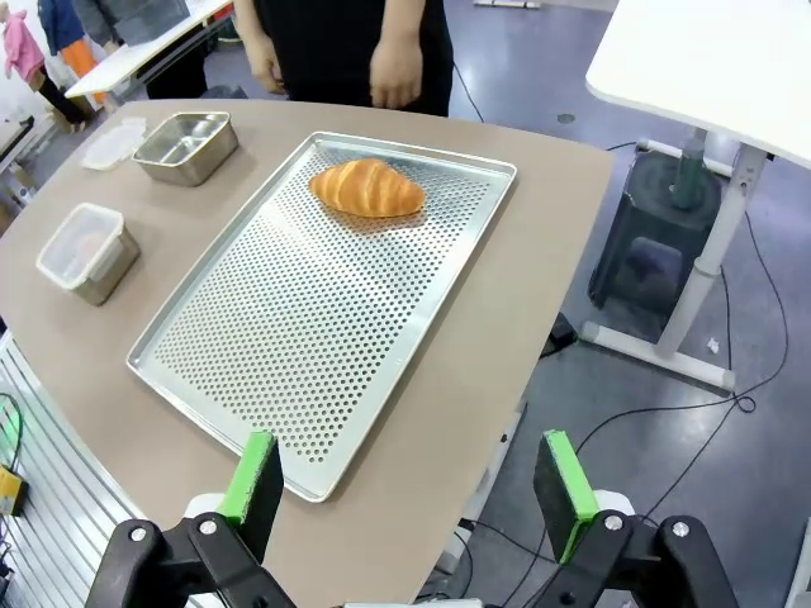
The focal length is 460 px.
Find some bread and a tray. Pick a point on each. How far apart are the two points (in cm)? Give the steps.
Bread: pixel (368, 188), depth ≈ 47.7 cm
Tray: pixel (306, 341), depth ≈ 43.6 cm
Offset in the image plane ≈ 17.1 cm
Depth offset = 47.7 - 43.6 = 4.1 cm
Distance = √(offset in the image plane² + depth offset²) = √(17.1² + 4.1²) = 17.6 cm
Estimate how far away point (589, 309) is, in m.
1.368
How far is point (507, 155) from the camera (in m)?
0.521
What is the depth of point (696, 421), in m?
1.097
